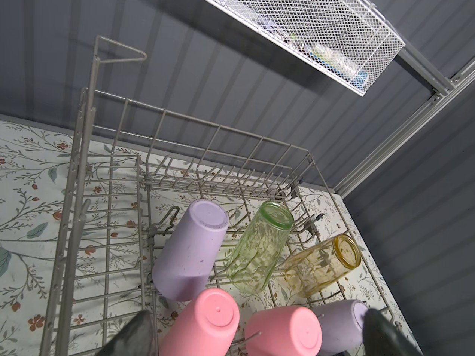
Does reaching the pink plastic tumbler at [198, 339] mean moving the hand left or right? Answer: left
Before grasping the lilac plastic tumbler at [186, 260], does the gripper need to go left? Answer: yes
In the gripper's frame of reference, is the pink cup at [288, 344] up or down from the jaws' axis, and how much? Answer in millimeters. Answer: 247mm down
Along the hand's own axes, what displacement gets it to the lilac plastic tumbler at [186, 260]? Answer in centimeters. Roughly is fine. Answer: 10cm left, 16cm down, 20cm forward
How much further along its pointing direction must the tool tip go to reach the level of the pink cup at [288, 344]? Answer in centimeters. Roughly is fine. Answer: 14cm
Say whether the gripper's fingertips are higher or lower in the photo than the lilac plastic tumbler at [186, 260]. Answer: lower
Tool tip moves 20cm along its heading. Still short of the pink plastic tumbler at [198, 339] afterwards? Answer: no
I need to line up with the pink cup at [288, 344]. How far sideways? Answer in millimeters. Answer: 42mm right
